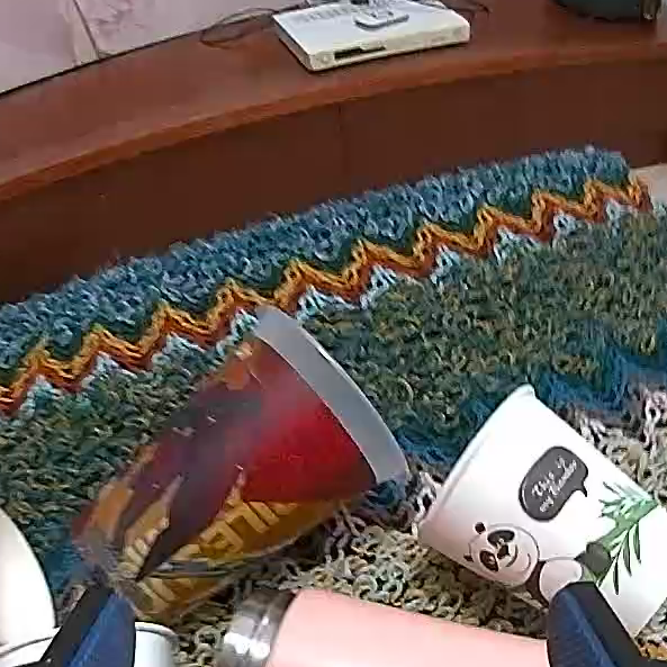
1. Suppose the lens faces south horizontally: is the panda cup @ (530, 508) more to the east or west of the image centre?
west
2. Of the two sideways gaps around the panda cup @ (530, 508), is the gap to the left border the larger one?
yes
